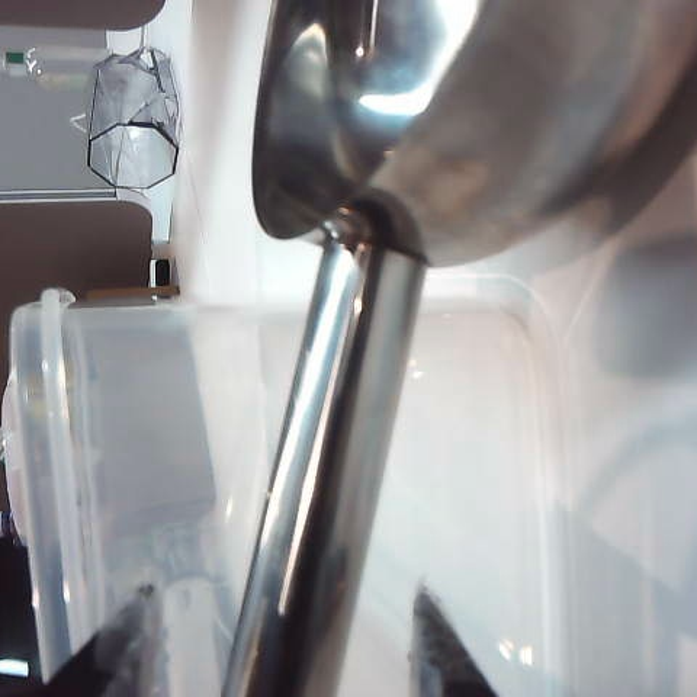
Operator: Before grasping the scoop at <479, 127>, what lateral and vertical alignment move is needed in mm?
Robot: 26 millimeters right and 61 millimeters up
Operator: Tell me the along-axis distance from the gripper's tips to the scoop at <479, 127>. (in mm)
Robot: 29 millimeters
